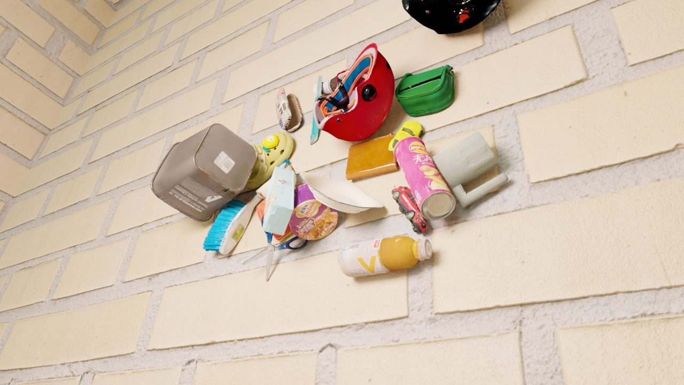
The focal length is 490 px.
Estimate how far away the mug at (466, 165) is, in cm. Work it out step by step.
Opposite edges: (453, 144), (484, 196)
Physical size ~ 11.9 cm
Apparent size = sqrt((484 - 453)**2 + (196 - 144)**2) = 61 px
Distance from the camera = focal length * physical size / apparent size = 490 * 11.9 / 61 = 95.6 cm
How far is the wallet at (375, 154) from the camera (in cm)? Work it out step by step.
Opposite edges: (345, 172), (396, 161)
Physical size ~ 12.3 cm
Apparent size = sqrt((396 - 345)**2 + (172 - 161)**2) = 52 px
Distance from the camera = focal length * physical size / apparent size = 490 * 12.3 / 52 = 115.9 cm
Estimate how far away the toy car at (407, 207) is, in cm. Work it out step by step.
Opposite edges: (397, 187), (424, 233)
Physical size ~ 10.9 cm
Apparent size = sqrt((424 - 397)**2 + (233 - 187)**2) = 53 px
Distance from the camera = focal length * physical size / apparent size = 490 * 10.9 / 53 = 100.8 cm
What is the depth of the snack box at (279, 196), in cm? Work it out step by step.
Opposite edges: (282, 166), (275, 234)
Physical size ~ 15.5 cm
Apparent size = sqrt((282 - 275)**2 + (234 - 166)**2) = 68 px
Distance from the camera = focal length * physical size / apparent size = 490 * 15.5 / 68 = 111.7 cm
